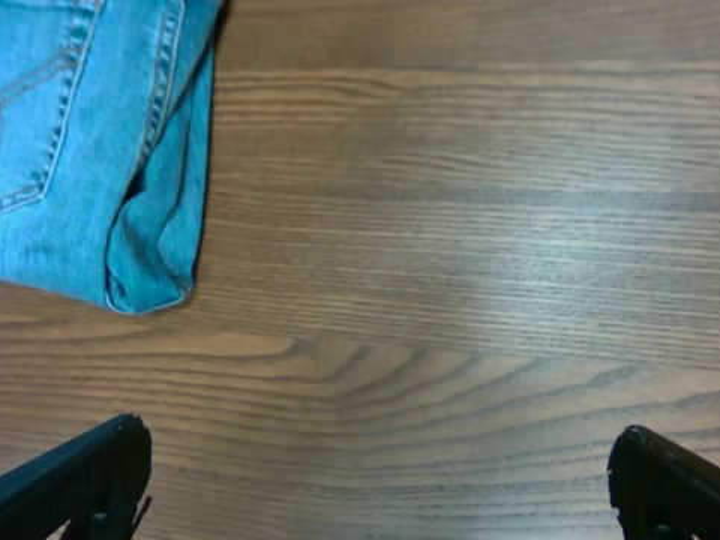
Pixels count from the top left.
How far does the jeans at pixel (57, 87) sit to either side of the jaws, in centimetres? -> Left: 18.2 cm.
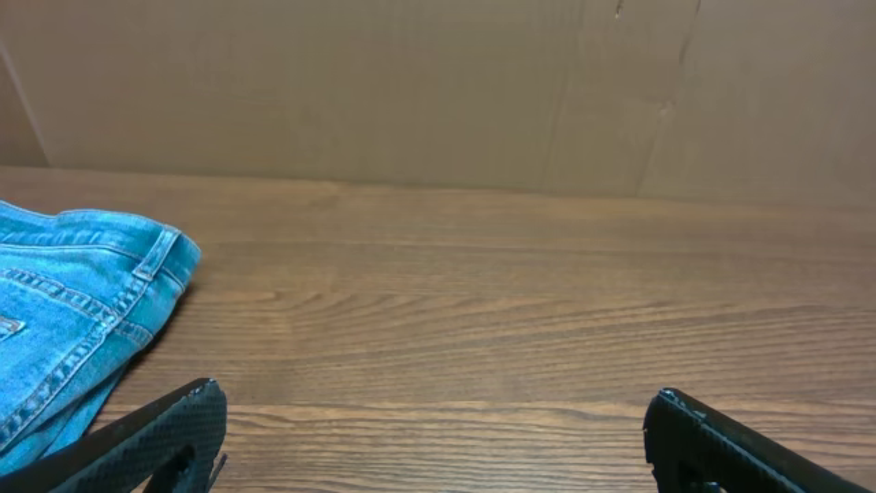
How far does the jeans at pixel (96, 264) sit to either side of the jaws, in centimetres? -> Left: 23.8 cm.
